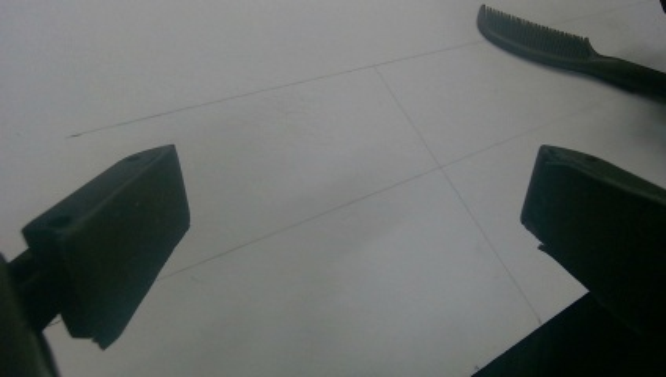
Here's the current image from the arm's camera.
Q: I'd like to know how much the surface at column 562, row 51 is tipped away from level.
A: approximately 37°
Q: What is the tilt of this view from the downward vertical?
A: approximately 28°
